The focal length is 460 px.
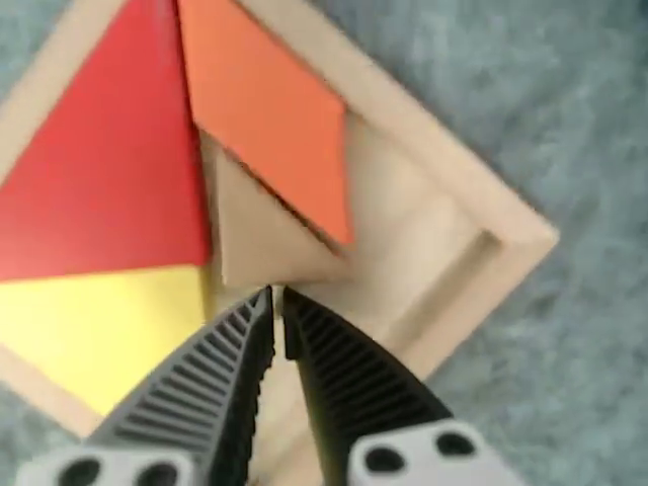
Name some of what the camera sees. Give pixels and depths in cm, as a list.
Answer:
- orange parallelogram [267,110]: 10.5 cm
- square wooden tray [487,264]: 11.2 cm
- red triangle [111,172]: 10.9 cm

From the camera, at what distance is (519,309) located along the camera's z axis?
0.402ft

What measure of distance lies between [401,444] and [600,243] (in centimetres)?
8.2

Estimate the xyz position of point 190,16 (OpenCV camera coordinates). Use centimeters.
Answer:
(-2.9, -5.0, 10.2)

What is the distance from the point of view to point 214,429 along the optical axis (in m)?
0.080

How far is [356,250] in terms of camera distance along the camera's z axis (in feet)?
0.388

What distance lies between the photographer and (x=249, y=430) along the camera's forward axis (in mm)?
95

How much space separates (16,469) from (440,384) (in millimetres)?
129

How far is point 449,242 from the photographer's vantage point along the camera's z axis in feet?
0.383

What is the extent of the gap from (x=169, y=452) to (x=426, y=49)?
102mm

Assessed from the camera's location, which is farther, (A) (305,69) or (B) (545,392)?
(B) (545,392)

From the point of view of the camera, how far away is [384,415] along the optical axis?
0.277ft

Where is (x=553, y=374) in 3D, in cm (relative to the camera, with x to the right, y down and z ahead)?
(6.3, 3.6, 12.6)

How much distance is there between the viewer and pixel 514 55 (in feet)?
0.366

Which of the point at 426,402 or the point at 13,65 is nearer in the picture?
the point at 426,402

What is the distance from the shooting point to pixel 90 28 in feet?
0.338

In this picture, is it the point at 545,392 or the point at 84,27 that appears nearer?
the point at 84,27

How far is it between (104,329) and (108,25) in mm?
73
